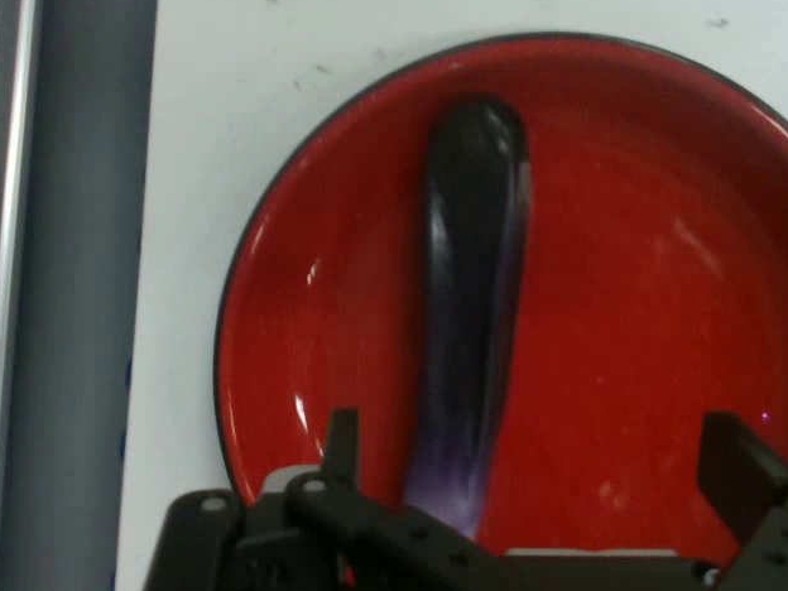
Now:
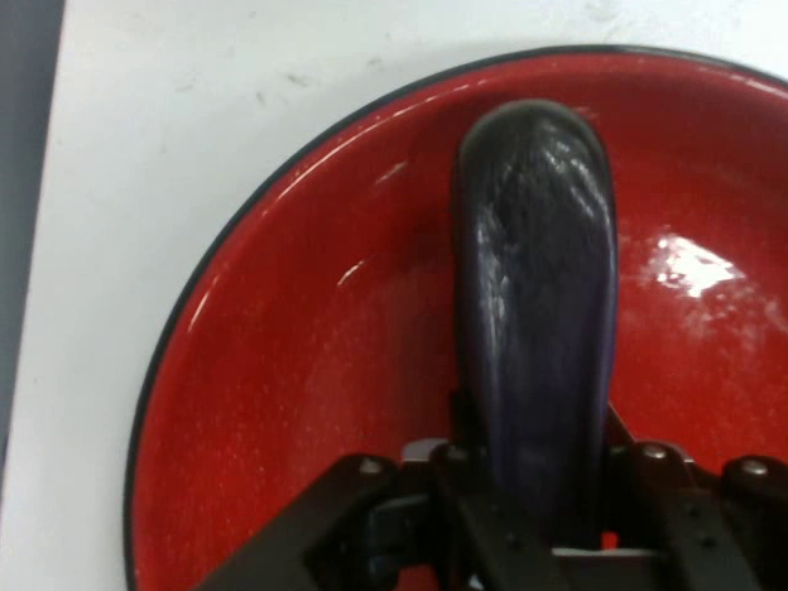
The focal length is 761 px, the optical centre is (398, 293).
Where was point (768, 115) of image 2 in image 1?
[656, 79]
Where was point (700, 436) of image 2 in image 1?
[620, 320]
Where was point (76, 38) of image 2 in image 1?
[164, 47]
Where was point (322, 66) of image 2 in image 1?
[341, 57]
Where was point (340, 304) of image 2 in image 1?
[358, 234]
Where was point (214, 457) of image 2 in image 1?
[273, 344]
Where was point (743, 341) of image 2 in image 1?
[652, 249]
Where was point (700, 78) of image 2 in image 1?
[603, 55]
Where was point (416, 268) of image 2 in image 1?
[412, 205]
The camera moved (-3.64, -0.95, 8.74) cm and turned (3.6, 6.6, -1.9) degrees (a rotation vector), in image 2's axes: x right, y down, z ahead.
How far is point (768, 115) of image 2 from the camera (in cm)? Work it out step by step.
Match in image 1: (656, 79)
Lens distortion: small
Without the rotation = (656, 79) rotated by (-3.6, -6.6, 1.9) degrees = (564, 142)
Shift in x = 564 - 768 = -204 px
Pixels from centre = 564 - 398 = 166 px
Depth = (focal length · move right - pixels from centre · move ahead) / shift = (761 · (-3.64) - 166 · 8.74) / (-204) = (-2770.04 - 1450.84) / (-204) = -4220.88 / (-204) = 20.7 cm
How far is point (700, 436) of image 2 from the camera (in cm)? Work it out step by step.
Match in image 1: (620, 320)
Lens distortion: small
Without the rotation = (620, 320) rotated by (-3.6, -6.6, 1.9) degrees = (527, 373)
Shift in x = 527 - 700 = -173 px
Pixels from centre = 527 - 398 = 129 px
Depth = (focal length · move right - pixels from centre · move ahead) / shift = (761 · (-3.64) - 129 · 8.74) / (-173) = (-2770.04 - 1127.46) / (-173) = -3897.5 / (-173) = 22.5 cm
